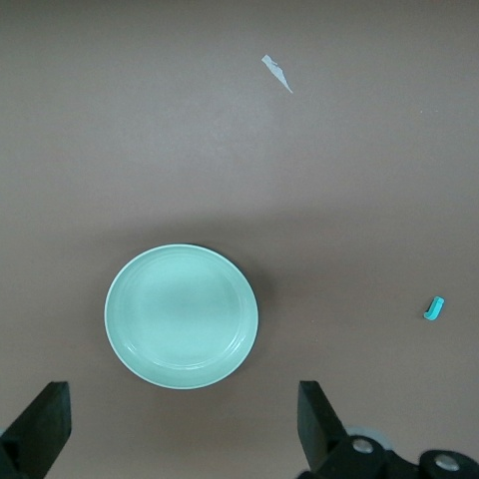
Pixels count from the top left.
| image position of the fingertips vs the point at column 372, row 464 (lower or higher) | higher |
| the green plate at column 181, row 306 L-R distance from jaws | 28 millimetres left |
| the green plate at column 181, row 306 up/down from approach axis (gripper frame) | 53 millimetres down |
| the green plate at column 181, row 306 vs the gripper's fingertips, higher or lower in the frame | higher |
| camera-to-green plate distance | 517 millimetres |
